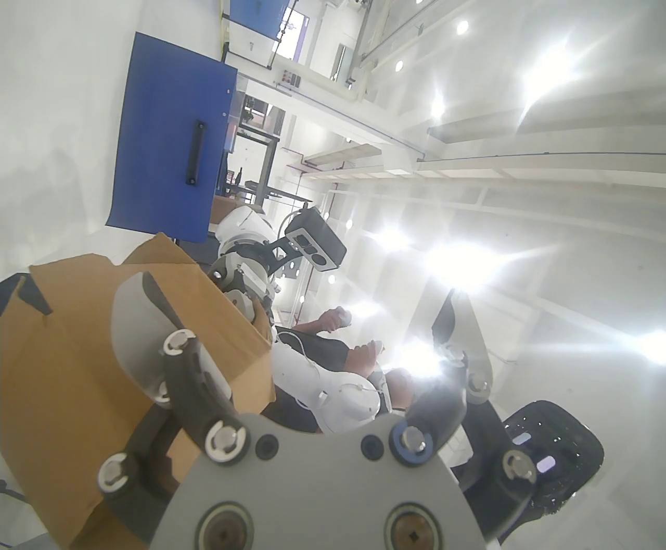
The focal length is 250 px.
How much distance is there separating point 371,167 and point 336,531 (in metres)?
7.102

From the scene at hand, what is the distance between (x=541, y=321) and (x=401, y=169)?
4.272 meters

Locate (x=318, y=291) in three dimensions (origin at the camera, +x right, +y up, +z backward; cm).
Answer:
(-14.3, -52.8, -807.6)

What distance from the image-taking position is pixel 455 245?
4.781m

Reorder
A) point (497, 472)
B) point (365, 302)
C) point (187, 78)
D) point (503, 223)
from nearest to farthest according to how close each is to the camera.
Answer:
point (497, 472) → point (187, 78) → point (503, 223) → point (365, 302)

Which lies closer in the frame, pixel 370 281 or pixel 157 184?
pixel 157 184

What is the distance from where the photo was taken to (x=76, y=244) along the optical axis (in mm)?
368

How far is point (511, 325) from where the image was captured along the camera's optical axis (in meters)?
3.555

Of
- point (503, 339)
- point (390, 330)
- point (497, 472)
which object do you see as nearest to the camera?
point (497, 472)

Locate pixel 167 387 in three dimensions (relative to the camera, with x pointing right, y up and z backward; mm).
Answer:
(-47, -34, -73)

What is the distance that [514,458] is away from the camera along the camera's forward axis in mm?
67

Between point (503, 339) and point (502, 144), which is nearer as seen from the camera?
point (503, 339)

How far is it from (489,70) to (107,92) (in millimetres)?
5605

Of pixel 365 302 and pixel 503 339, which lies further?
pixel 365 302

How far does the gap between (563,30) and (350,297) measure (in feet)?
20.101

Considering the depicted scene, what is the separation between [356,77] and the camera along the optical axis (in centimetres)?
568.3

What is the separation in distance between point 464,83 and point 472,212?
2.347 metres

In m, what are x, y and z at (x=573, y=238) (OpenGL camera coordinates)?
(3.508, 0.513, -3.281)

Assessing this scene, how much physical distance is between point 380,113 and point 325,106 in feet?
4.149

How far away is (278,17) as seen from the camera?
3.614m

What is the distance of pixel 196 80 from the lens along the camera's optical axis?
0.492 meters

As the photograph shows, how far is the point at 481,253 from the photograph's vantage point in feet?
14.190

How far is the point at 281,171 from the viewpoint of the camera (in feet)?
25.093
